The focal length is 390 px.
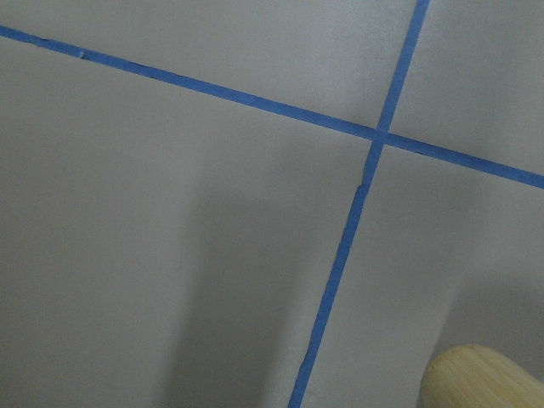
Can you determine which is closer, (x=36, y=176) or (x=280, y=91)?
(x=280, y=91)

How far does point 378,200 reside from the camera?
331 millimetres

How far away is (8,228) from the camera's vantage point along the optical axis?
1.225 ft

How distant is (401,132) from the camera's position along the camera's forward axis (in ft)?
1.086

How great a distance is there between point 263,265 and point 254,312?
0.041 metres

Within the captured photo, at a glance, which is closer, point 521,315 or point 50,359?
point 521,315

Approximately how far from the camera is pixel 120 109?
364 millimetres

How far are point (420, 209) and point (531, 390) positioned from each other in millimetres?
146

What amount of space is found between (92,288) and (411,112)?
32.3cm

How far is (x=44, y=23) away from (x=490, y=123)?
1.370ft

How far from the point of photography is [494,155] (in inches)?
12.63

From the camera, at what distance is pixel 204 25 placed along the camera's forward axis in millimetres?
358

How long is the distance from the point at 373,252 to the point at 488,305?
9.9 centimetres

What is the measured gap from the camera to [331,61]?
34.1cm

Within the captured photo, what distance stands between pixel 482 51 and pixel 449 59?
2.7cm

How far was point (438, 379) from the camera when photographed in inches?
11.46

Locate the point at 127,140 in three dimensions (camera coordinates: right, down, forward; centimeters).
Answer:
(-13.4, -5.7, 36.2)

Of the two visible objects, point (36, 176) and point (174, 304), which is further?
point (36, 176)

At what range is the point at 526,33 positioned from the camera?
1.056ft

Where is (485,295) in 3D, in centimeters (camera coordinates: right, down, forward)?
(17.2, 7.5, 31.7)

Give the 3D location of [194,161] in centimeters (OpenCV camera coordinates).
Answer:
(-7.1, -3.7, 35.3)
